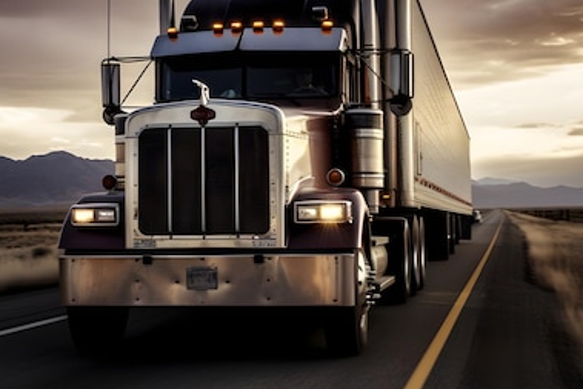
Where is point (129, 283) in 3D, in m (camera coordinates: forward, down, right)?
(9.00, 0.76, -1.38)

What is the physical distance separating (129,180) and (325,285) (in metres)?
1.94

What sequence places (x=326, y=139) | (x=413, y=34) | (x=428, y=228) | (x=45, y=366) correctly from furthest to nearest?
(x=428, y=228), (x=413, y=34), (x=326, y=139), (x=45, y=366)

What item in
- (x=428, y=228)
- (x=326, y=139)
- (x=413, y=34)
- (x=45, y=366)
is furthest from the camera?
(x=428, y=228)

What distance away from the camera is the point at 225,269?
8.88m

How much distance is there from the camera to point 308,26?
1152 centimetres

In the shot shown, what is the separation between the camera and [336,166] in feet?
35.2

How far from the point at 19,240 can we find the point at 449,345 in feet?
149

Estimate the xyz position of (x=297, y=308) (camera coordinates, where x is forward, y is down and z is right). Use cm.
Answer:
(891, 95, 5)

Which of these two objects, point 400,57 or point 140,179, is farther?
point 400,57

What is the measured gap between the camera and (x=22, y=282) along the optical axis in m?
18.4

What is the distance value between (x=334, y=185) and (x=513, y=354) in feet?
7.42

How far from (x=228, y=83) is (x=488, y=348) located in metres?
3.78

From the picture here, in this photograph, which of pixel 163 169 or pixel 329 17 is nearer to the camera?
pixel 163 169

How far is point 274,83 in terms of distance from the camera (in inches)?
435

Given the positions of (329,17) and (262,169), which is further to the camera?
(329,17)

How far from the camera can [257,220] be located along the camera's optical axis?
8992mm

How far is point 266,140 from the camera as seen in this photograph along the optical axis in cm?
908

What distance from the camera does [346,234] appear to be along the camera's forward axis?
29.4 ft

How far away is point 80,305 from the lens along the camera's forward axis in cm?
908

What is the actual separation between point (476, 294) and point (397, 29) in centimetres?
435

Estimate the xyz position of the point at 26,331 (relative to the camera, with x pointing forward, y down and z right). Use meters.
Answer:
(11.35, 1.47, -2.85)

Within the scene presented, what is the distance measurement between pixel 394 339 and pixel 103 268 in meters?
3.20
